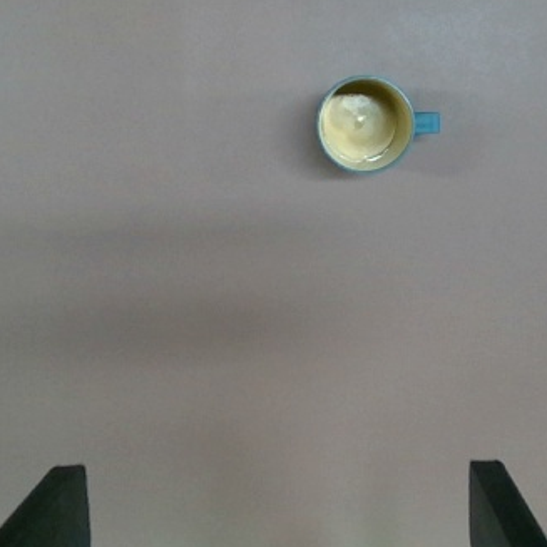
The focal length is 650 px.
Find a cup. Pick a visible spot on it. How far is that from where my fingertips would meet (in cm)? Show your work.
Where the fingertips would meet: pixel (279, 474), depth ≈ 16.4 cm
Cup: pixel (368, 119), depth ≈ 62.8 cm
Ahead = object depth − fingertip depth = 62.8 − 16.4 = 46.4 cm
Right of the fingertips ≈ 5.6 cm
Down from the fingertips ≈ -17.5 cm
Distance = √(ahead² + right² + down²) = √(46.4² + 5.6² + (-17.5)²) = 49.9 cm
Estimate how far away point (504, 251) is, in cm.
65.4
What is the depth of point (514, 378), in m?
0.680
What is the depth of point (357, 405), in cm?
68.8
